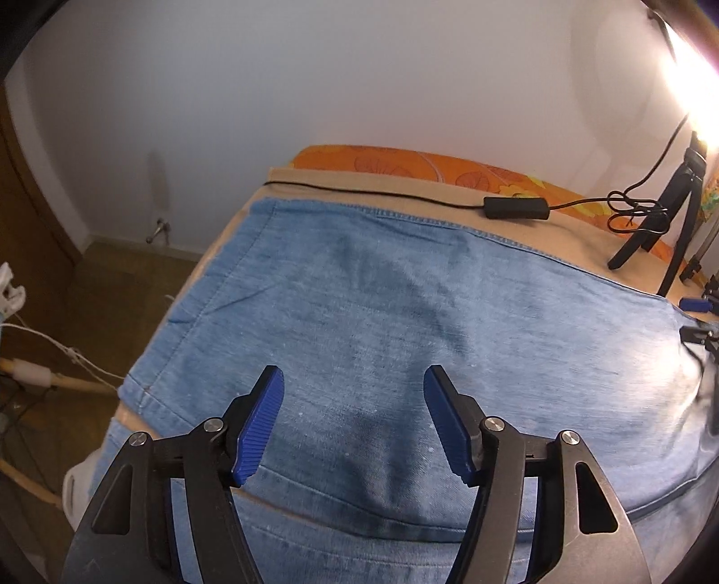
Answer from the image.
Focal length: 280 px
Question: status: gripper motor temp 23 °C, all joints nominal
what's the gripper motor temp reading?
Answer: 23 °C

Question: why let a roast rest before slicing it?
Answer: Resting helps the meat hold on to its juices when you cut it.

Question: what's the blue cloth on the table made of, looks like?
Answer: denim

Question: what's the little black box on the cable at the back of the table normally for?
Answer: controlling power to a device

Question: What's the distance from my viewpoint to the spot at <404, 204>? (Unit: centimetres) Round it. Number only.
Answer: 22

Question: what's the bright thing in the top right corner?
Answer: It's a lamp that's switched on.

